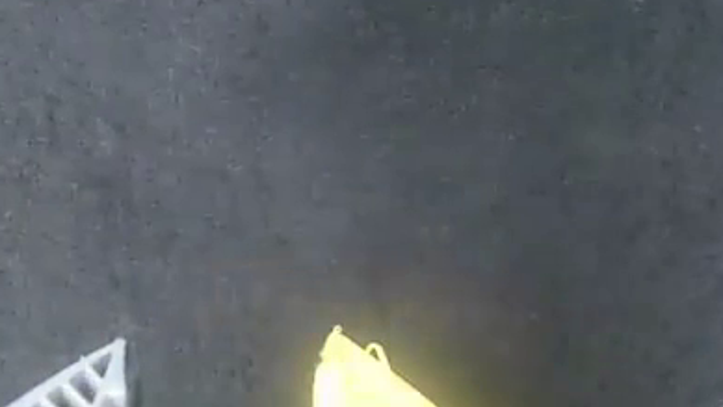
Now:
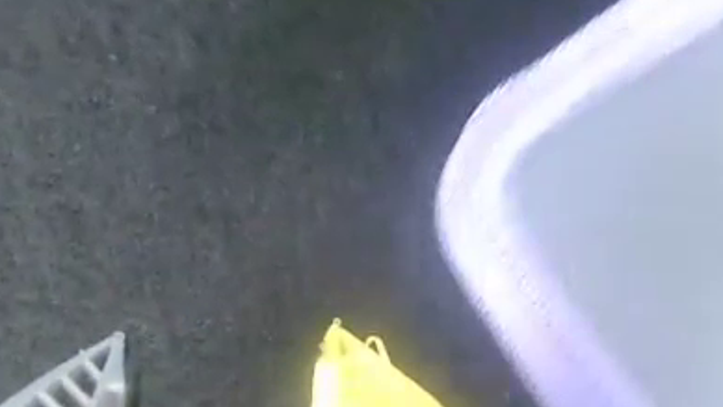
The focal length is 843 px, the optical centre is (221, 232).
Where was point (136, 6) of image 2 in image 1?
[68, 98]
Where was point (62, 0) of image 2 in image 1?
[5, 89]
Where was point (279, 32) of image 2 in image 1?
[186, 129]
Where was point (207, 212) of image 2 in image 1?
[116, 277]
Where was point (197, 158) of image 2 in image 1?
[111, 230]
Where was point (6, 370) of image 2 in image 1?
out of view
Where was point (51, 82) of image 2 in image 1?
out of view
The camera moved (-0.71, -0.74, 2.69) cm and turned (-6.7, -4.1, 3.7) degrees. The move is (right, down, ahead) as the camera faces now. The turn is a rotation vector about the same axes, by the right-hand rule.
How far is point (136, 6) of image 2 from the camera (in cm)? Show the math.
In image 1: (68, 98)
Lens distortion: small
With the camera's turn undone = (68, 98) rotated by (6.7, 4.1, -3.7) degrees = (115, 5)
Parallax in x = 115 - 136 = -21 px
Pixels from centre = 115 - 221 = -106 px
Depth = (focal length * move right - pixels from centre * move ahead) / parallax = (843 * (-0.71) - (-106) * 2.69) / (-21) = (-598.53 - (-285.14)) / (-21) = -313.39 / (-21) = 14.9 cm
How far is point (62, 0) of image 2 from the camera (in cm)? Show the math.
In image 1: (5, 89)
Lens distortion: small
With the camera's turn undone = (5, 89) rotated by (6.7, 4.1, -3.7) degrees = (52, 1)
Parallax in x = 52 - 62 = -10 px
Pixels from centre = 52 - 221 = -169 px
Depth = (focal length * move right - pixels from centre * move ahead) / parallax = (843 * (-0.71) - (-169) * 2.69) / (-10) = (-598.53 - (-454.61)) / (-10) = -143.92 / (-10) = 14.4 cm
